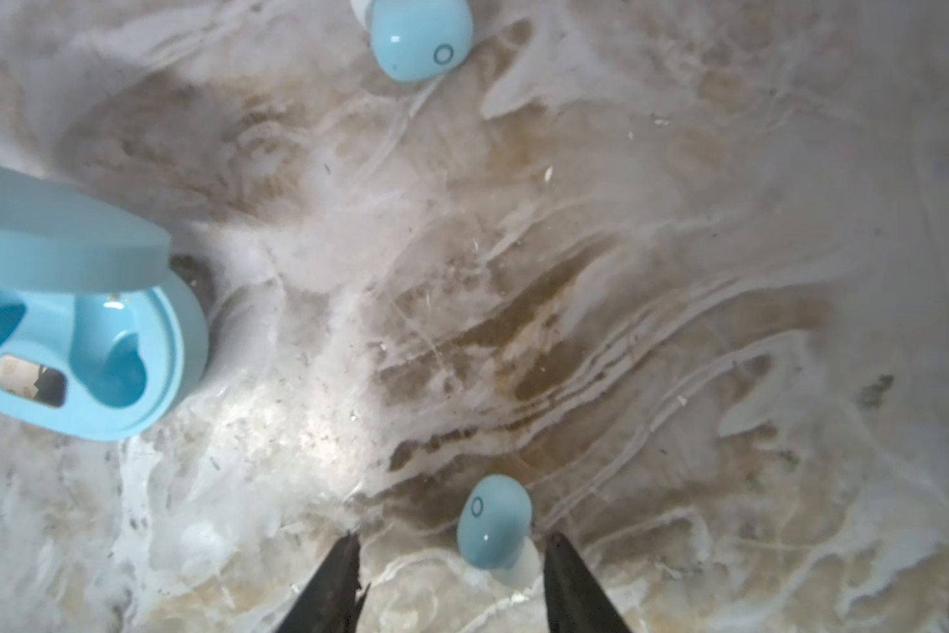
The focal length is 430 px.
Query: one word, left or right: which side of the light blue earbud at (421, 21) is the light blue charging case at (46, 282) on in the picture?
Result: Left.
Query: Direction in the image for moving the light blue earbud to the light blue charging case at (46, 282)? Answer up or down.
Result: Down.
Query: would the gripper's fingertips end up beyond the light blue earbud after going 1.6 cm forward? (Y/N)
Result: N.
